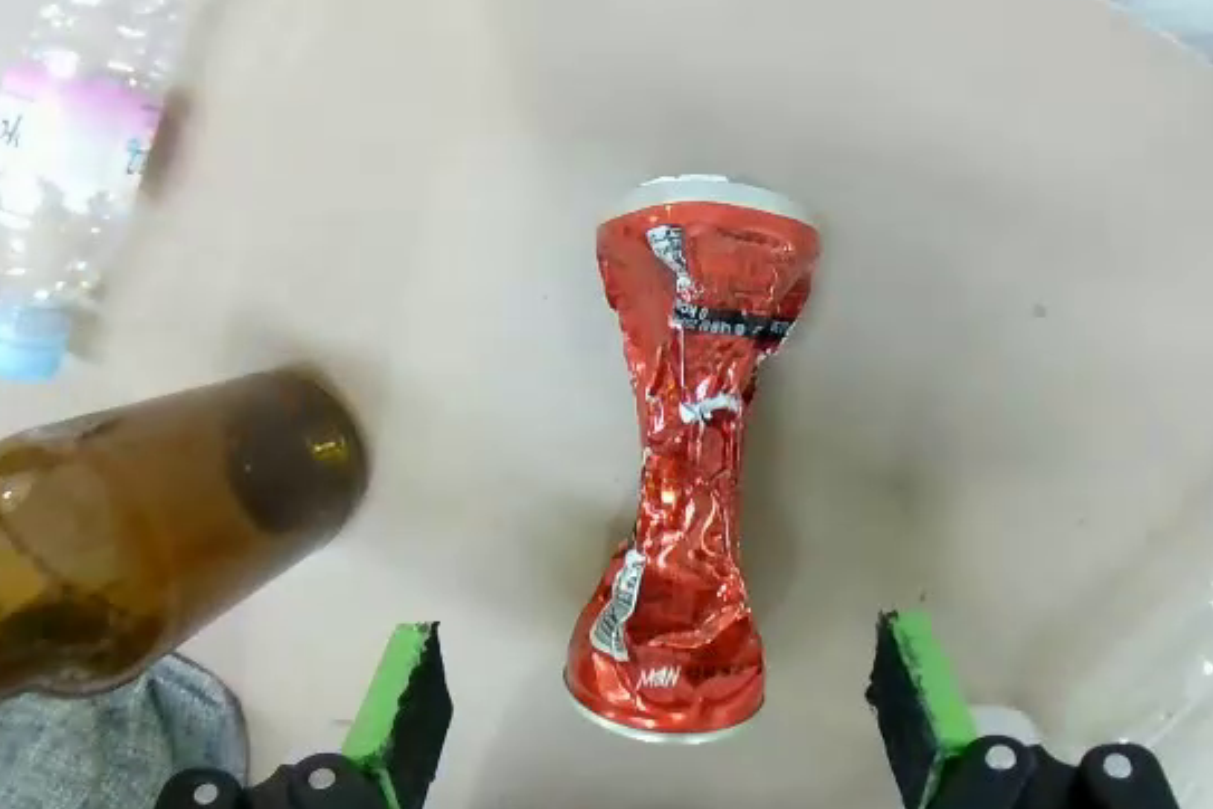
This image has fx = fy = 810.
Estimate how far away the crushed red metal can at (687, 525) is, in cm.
17.9
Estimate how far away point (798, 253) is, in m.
0.169
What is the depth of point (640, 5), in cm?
20.3
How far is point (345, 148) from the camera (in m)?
0.217
